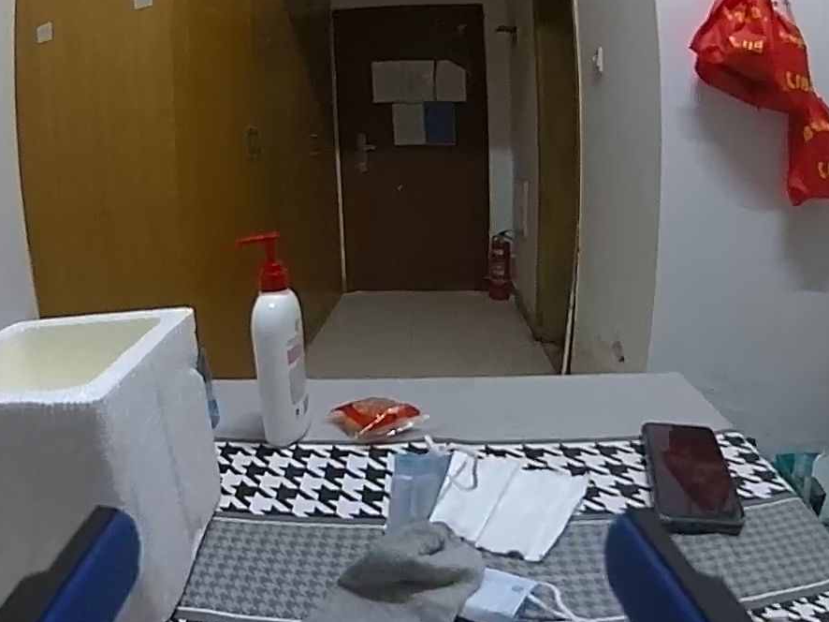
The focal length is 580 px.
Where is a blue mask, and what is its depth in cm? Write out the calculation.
Location: (413, 485)
Edges: (413, 523), (424, 449)
Size in the image = sqrt((424 - 413)^2 + (523 - 449)^2) = 75 px
True size ≈ 4.8 cm
Distance from the camera = focal length * true size / size in the image = 580 * 4.8 / 75 = 37.1 cm
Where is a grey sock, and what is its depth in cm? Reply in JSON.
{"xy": [394, 598], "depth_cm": 33.2}
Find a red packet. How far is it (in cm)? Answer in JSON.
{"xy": [378, 417], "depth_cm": 53.9}
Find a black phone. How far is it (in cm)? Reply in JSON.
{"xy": [691, 476], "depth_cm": 42.2}
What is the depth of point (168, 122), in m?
1.428
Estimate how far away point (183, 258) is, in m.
1.558
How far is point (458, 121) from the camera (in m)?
3.678
